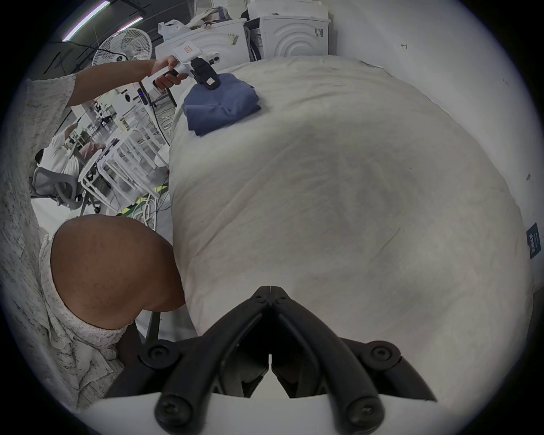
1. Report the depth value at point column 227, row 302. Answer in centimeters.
Approx. 13.9 centimeters
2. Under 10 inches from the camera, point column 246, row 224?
Yes
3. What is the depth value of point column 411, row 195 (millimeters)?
Approx. 164 millimeters
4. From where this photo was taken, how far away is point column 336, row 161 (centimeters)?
Approx. 20.2 centimeters
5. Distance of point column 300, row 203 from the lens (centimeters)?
Approx. 17.9 centimeters
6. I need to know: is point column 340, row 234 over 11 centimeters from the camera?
Yes
